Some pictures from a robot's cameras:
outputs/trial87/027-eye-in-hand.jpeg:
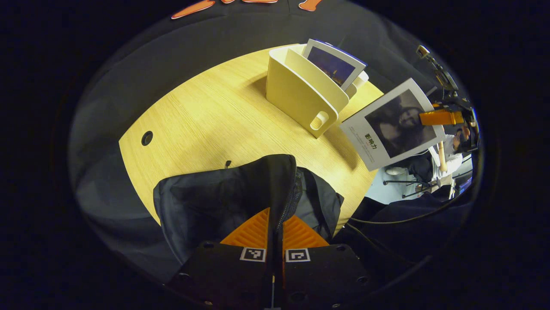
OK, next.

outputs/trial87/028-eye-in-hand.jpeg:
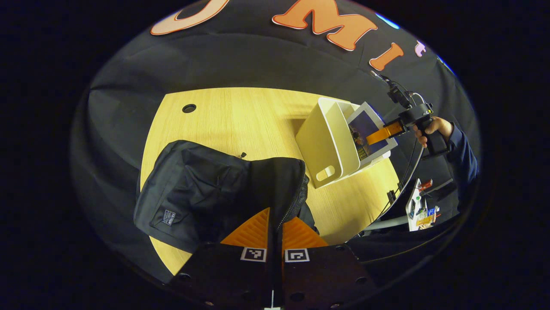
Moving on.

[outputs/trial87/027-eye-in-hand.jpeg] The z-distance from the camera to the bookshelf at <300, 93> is 10.9 inches.
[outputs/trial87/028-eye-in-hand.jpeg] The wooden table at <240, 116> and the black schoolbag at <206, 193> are 12.9 inches apart.
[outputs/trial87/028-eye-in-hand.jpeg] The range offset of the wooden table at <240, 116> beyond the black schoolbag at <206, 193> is 7.6 inches.
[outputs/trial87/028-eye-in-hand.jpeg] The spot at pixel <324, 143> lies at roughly 13.8 inches from the camera.
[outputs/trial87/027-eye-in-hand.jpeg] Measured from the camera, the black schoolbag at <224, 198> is 10.8 inches away.
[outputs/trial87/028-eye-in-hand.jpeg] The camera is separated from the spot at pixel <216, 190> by 11.1 inches.
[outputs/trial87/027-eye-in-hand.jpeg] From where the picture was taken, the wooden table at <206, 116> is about 14.1 inches away.
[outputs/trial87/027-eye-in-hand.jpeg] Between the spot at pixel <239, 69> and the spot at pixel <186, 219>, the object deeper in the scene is the spot at pixel <239, 69>.
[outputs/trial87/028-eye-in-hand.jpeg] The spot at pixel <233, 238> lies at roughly 3.2 inches from the camera.
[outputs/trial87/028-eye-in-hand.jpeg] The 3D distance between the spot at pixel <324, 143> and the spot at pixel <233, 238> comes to 13.2 inches.
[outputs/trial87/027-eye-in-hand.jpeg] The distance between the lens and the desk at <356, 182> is 14.9 inches.
